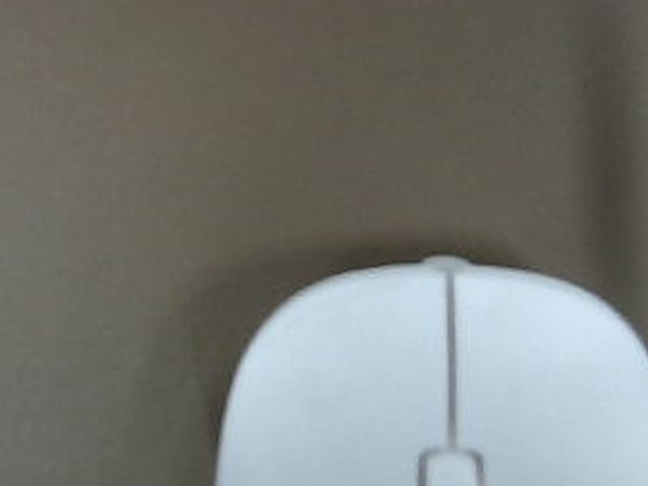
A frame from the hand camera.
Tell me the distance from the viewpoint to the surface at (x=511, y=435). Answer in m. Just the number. 0.13
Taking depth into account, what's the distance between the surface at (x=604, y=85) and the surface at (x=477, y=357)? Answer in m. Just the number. 0.04
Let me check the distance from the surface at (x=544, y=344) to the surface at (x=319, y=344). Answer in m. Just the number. 0.03
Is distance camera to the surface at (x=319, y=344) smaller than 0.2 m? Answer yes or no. yes
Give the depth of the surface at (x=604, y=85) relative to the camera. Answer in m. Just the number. 0.13
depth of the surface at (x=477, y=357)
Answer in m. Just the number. 0.13
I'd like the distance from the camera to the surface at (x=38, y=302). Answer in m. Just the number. 0.14
